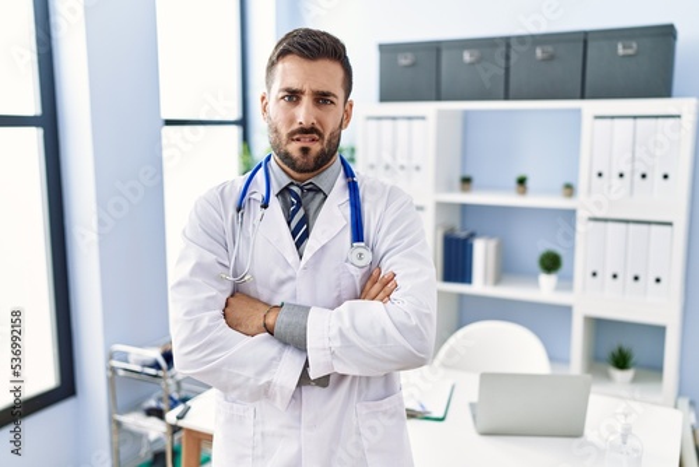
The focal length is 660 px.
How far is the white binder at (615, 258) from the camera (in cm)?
277.7
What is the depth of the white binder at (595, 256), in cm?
281.8
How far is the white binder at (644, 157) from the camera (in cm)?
267.0
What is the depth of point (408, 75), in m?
3.131
